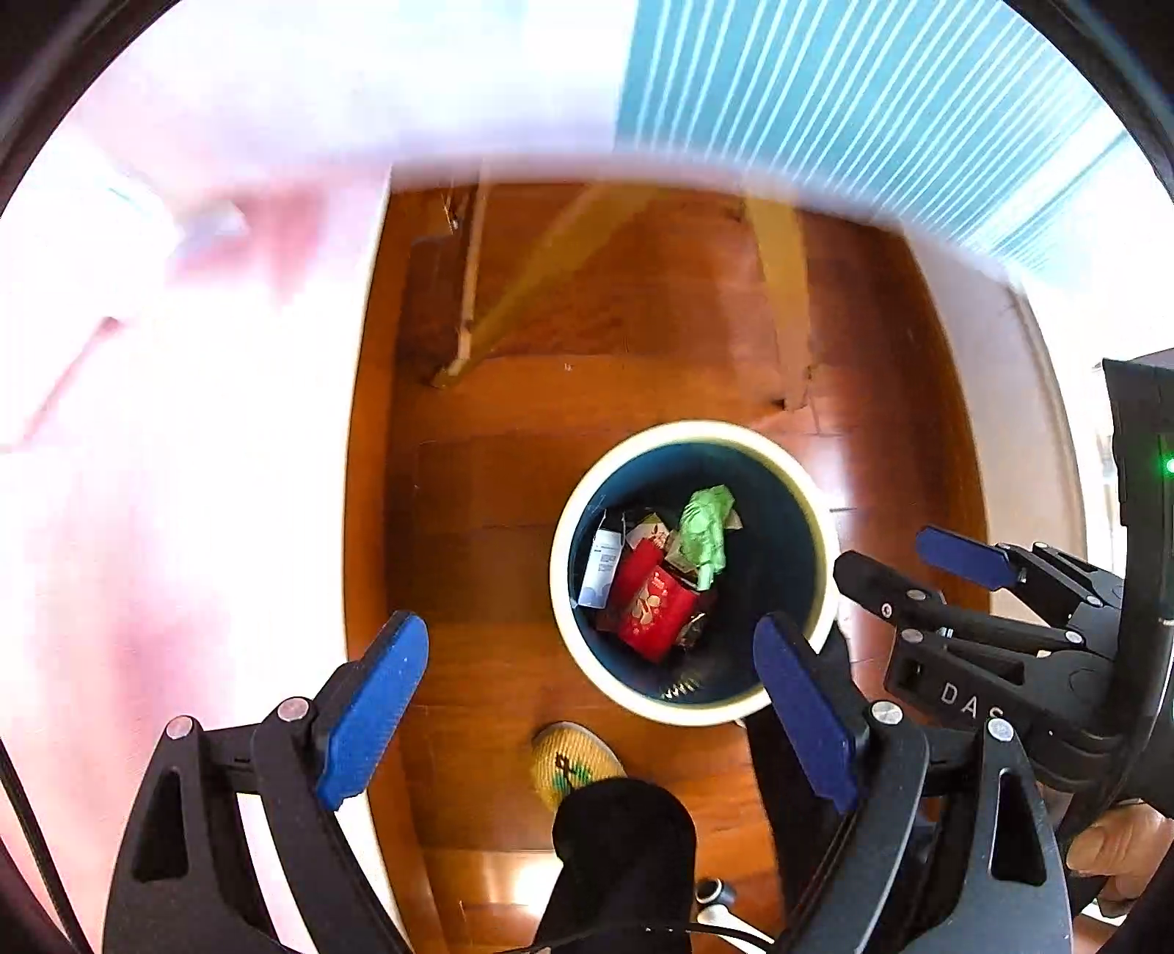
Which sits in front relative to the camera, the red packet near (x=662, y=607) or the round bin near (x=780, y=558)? the round bin
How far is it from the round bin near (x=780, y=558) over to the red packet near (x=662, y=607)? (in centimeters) 13.3 centimeters
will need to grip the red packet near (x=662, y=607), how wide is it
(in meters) 0.059 meters
